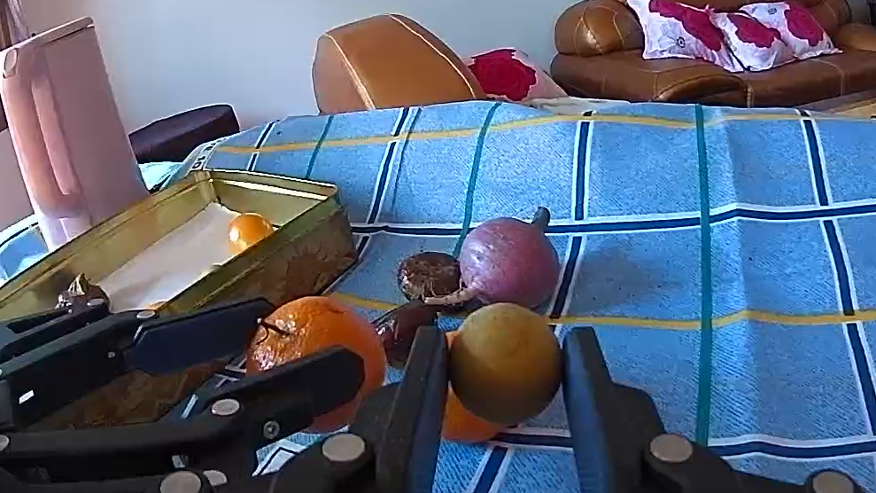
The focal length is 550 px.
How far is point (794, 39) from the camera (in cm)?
238.5
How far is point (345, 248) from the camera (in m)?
0.354
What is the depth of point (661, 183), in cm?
32.7
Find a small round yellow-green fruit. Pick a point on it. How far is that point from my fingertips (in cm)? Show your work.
Where the fingertips would meet: at (505, 354), depth ~ 12.9 cm
Small round yellow-green fruit: at (506, 363), depth ~ 11.1 cm
Forward = object depth - fingertip depth = 11.1 - 12.9 = -1.8 cm
Right of the fingertips ~ 0.0 cm
Down from the fingertips ~ -0.3 cm
Distance = sqrt(forward**2 + right**2 + down**2) = sqrt((-1.8)**2 + 0.0**2 + (-0.3)**2) = 1.8 cm
